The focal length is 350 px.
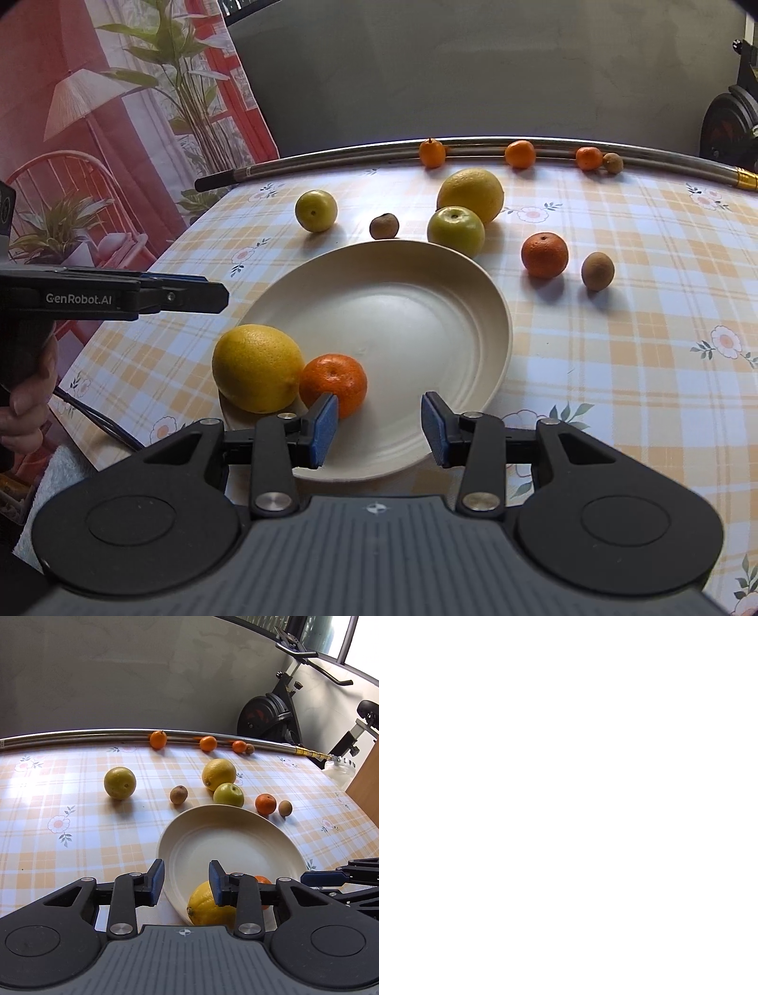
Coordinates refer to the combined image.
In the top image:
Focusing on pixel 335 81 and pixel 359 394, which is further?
pixel 335 81

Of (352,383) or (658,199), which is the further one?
(658,199)

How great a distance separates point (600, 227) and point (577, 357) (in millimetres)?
153

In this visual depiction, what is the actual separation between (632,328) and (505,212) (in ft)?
0.57

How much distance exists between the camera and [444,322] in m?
0.24

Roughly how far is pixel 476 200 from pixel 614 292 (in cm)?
13.6

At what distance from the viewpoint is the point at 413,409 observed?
0.645ft

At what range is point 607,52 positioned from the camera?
782 mm

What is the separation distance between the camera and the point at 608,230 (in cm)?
26.4

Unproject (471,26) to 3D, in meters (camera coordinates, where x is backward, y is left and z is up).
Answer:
(-0.924, -0.340, 1.041)

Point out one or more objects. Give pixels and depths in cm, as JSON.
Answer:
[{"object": "metal pole", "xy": [332, 159], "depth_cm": 50.3}, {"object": "yellow-green round fruit", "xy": [316, 212], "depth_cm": 34.5}, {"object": "checked desk", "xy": [616, 380], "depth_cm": 17.4}, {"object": "small brown fruit", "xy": [384, 226], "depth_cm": 31.3}, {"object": "large yellow citrus", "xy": [470, 195], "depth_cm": 27.8}, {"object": "green apple", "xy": [456, 231], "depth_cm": 25.7}]

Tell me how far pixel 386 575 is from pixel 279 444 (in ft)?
0.15

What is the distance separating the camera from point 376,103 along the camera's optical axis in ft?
4.26

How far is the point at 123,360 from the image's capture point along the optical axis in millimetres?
307

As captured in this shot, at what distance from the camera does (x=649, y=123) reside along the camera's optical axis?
88.9 centimetres

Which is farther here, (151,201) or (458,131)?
(458,131)

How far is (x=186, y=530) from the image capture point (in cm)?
4.4

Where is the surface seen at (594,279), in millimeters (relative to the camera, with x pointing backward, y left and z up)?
(-215, -154, 25)
